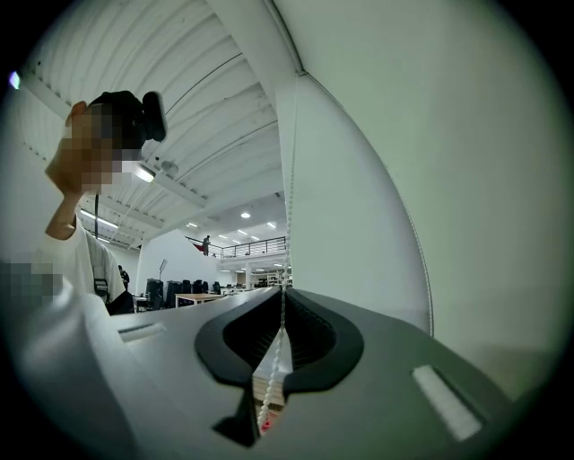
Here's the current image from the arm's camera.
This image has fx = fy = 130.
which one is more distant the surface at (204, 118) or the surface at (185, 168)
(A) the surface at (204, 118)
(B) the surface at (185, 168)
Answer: B
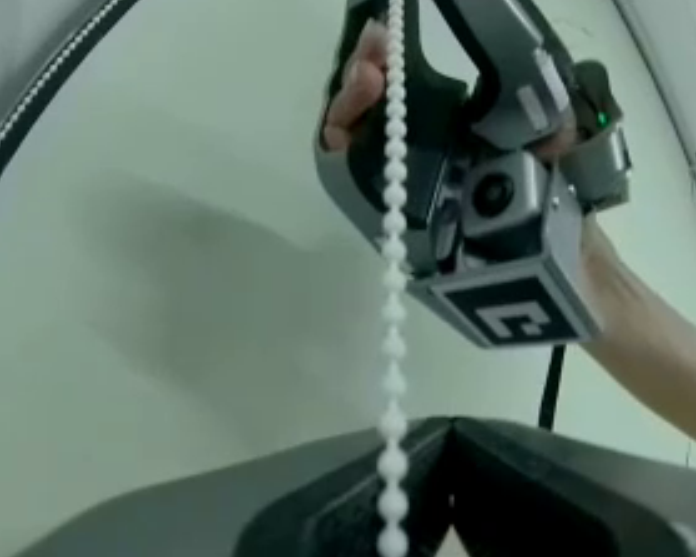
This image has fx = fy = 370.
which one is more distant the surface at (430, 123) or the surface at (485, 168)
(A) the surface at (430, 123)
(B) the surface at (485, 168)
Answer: A
